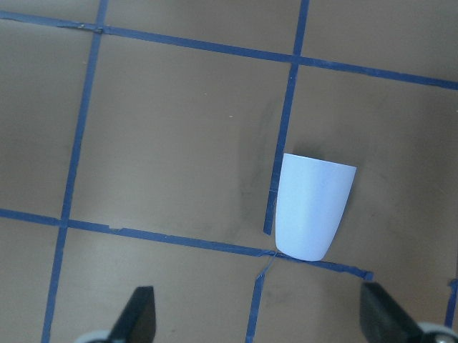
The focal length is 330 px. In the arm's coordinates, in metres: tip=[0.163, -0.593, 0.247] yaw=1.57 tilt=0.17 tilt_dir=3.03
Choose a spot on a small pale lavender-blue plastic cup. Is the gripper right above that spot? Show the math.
Small pale lavender-blue plastic cup: pixel (313, 206)
Where the gripper would land: (239, 232)
Error right in the image: about 0.073 m
Error up in the image: about 0.032 m
Image right, in the arm's axes = (cos(yaw), sin(yaw)) = (cos(1.57), sin(1.57)) = (0.001, 1.000)
Image up, in the arm's axes = (-sin(yaw), cos(yaw)) = (-1.000, 0.001)
Move = error right * image right + error up * image up = 0.073 * (0.001, 1.000) + 0.032 * (-1.000, 0.001) = (-0.032, 0.073) m
Target = tip + move = (0.163, -0.593) + (-0.032, 0.073) = (0.131, -0.520) m
Length of the move = sqrt((-0.032)^2 + 0.073^2) = 0.080 m
Lined up (within 0.02 m)? 0.080 >= 0.02, so no
